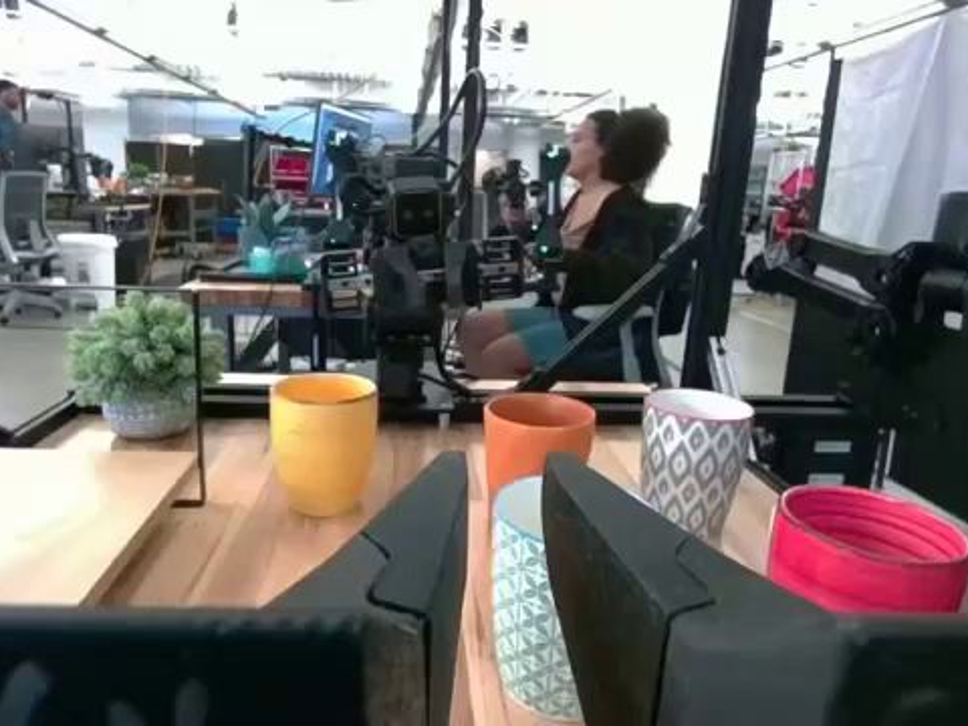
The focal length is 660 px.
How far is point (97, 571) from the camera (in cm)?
36.6
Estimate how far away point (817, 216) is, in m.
2.89
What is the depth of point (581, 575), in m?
0.08
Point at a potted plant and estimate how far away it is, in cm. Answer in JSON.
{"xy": [134, 355], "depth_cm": 61.5}
